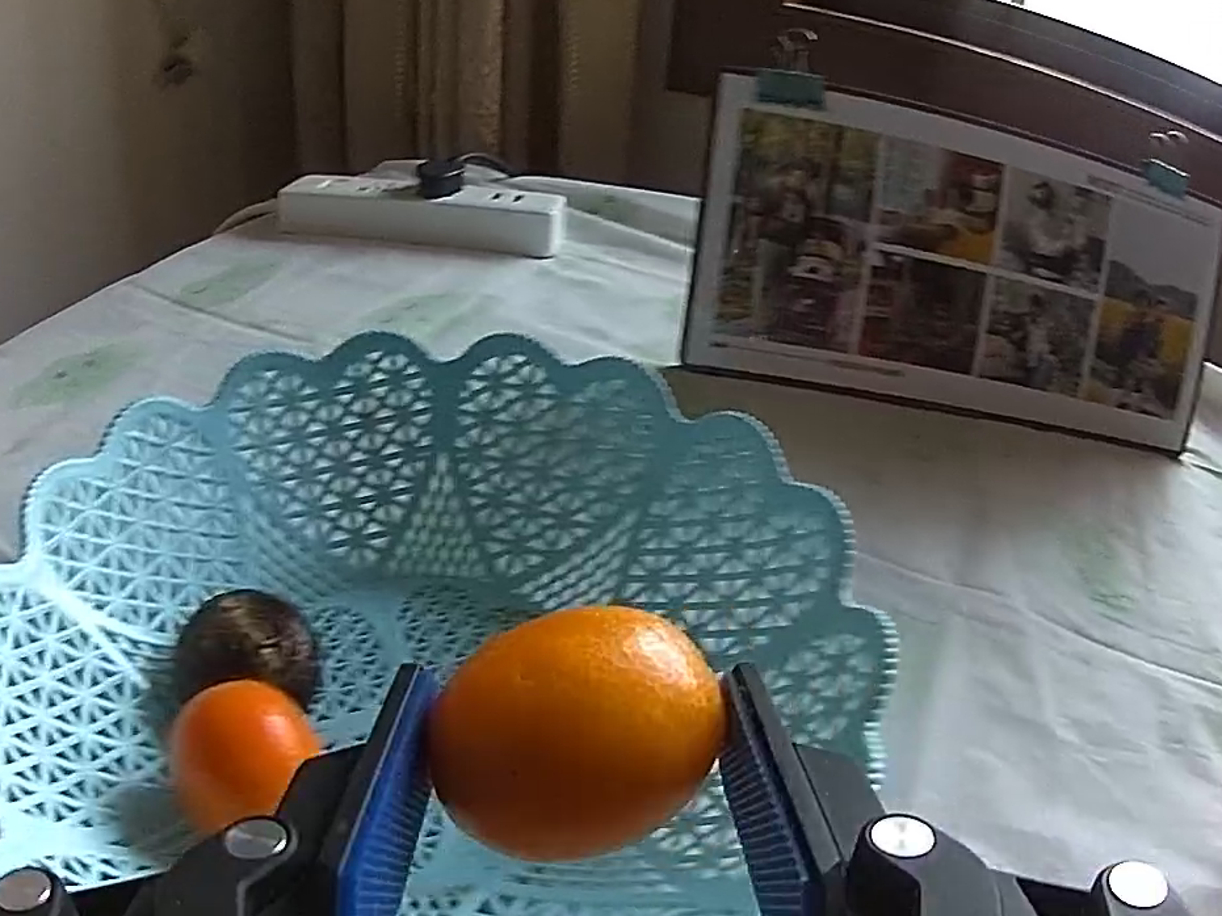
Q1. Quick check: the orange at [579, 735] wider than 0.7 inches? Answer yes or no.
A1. yes

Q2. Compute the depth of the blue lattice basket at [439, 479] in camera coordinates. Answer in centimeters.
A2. 25.6 centimeters

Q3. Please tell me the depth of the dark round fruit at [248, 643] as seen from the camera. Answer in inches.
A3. 7.3 inches

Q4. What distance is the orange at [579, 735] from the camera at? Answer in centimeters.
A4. 9.9 centimeters

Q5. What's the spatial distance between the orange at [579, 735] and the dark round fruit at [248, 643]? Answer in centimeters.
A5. 11.8 centimeters

